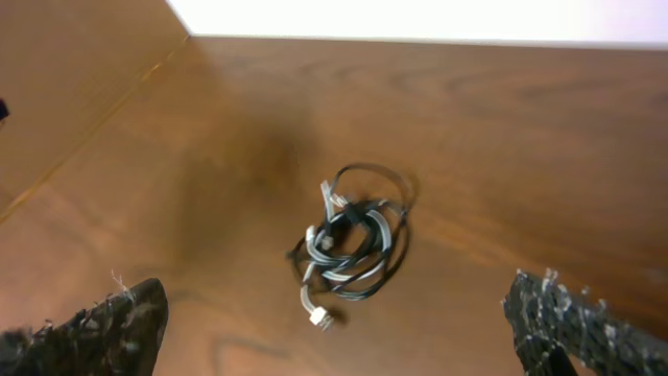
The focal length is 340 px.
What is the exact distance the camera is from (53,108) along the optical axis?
780 mm

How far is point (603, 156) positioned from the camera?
36.7cm

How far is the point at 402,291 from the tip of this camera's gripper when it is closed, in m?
0.291

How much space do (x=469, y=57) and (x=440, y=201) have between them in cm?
25.9

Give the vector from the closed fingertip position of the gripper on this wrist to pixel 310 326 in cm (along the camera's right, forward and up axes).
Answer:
(-2.3, 28.5, -12.2)

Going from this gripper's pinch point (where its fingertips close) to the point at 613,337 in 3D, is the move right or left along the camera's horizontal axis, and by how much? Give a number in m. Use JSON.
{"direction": "right", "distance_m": 0.053}

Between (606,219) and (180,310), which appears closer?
(606,219)

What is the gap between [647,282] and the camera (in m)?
0.294

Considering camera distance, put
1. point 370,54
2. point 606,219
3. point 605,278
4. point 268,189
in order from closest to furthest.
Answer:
point 605,278
point 606,219
point 268,189
point 370,54

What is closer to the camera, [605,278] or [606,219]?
[605,278]

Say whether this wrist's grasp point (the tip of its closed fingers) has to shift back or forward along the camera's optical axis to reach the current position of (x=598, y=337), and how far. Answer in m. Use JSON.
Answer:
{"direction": "back", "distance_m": 0.031}

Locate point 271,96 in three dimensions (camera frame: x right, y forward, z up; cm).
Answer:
(-11.4, 65.6, 17.4)

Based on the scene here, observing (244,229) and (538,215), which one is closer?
(538,215)

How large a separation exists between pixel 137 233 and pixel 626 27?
76.4 cm

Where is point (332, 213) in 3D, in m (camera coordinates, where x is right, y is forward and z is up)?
(0.002, 0.444, -0.035)

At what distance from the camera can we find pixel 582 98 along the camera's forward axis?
414mm

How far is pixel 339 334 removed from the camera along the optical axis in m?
0.363

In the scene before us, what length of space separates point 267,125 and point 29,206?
610 millimetres

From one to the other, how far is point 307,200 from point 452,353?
0.261 m

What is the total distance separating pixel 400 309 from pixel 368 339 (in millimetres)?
45

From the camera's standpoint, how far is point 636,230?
1.044 ft

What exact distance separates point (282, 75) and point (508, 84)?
416 millimetres

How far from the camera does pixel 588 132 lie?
0.388 meters

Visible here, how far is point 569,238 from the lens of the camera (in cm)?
33.4

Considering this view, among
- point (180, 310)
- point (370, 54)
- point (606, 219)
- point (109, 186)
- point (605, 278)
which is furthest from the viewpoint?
point (109, 186)

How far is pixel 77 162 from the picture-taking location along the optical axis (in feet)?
2.607

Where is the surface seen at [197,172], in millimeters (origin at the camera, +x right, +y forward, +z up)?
(-239, 608, 24)
